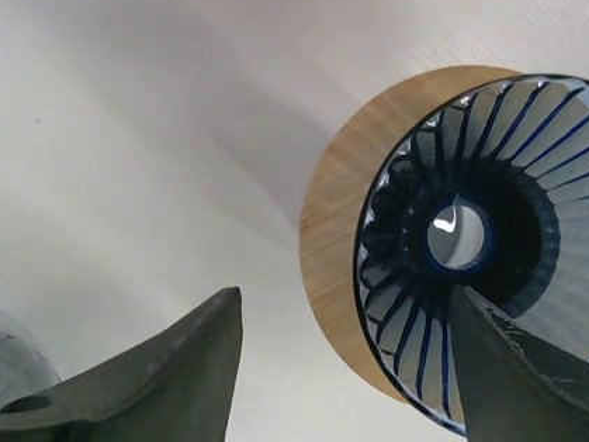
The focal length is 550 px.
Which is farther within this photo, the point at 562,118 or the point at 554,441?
the point at 562,118

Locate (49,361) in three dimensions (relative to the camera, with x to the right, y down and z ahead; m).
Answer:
(-0.137, 0.079, 0.322)

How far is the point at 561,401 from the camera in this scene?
0.070 m

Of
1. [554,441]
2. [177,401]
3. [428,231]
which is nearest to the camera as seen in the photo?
[554,441]

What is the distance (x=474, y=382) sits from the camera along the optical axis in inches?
4.67

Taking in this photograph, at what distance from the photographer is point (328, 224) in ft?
0.601

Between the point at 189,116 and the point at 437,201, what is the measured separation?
17.4 centimetres

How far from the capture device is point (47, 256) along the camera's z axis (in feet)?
1.049

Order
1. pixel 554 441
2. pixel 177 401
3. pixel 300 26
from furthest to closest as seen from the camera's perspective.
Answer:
pixel 300 26 > pixel 177 401 > pixel 554 441

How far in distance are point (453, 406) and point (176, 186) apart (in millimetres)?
219

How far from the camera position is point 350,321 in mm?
184

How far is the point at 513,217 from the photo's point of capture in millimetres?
187

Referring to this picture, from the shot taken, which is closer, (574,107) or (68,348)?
(574,107)

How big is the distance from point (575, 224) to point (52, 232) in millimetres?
270

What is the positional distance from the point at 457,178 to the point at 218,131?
170 millimetres

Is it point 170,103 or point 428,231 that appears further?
point 170,103

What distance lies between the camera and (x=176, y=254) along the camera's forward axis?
321mm

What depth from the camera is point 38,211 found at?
31.9 centimetres

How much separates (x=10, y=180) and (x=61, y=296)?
6.9 cm

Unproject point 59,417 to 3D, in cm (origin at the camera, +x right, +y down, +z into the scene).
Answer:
(-2.8, 2.4, 6.9)

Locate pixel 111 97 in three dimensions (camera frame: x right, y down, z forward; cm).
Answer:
(-10.0, -6.8, 31.7)

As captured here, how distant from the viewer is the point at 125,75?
12.46 inches

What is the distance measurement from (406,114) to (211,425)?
0.368 ft
